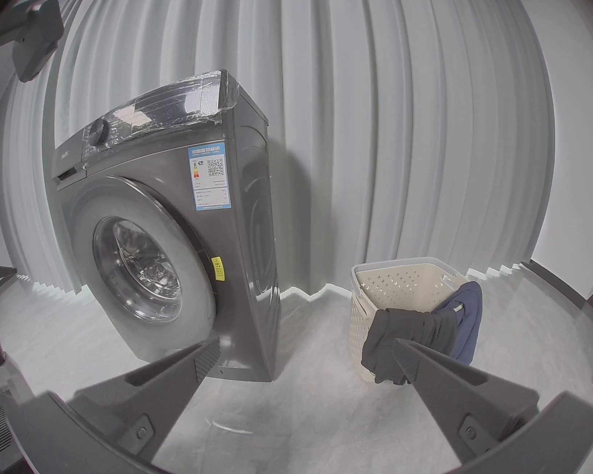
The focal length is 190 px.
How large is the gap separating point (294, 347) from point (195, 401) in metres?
0.43

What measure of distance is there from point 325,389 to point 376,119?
111.3cm

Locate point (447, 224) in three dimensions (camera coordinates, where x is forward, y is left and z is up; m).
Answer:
(0.890, -0.853, 0.078)

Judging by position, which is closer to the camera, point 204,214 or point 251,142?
point 204,214

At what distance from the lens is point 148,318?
42.5cm

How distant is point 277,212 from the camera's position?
0.86 m

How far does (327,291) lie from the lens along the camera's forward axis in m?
1.04

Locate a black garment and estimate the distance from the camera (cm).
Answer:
[399, 334], 36.4 cm

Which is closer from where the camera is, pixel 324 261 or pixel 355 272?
pixel 355 272

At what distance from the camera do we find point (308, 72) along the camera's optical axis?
0.63 m

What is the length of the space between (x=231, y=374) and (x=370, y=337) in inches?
18.62

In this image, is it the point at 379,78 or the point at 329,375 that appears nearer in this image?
the point at 329,375

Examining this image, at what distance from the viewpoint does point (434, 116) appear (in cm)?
68.5

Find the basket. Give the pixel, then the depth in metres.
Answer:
(404, 288), 0.661 metres

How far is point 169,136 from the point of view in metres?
0.27

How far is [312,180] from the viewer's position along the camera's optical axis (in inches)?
31.00

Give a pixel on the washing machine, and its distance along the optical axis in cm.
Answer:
[165, 230], 29.6 cm

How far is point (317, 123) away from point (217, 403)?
1113 millimetres

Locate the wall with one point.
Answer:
(575, 215)

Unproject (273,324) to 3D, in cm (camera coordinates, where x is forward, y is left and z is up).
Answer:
(64.5, 8.4, -31.8)

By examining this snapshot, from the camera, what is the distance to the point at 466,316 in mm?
382
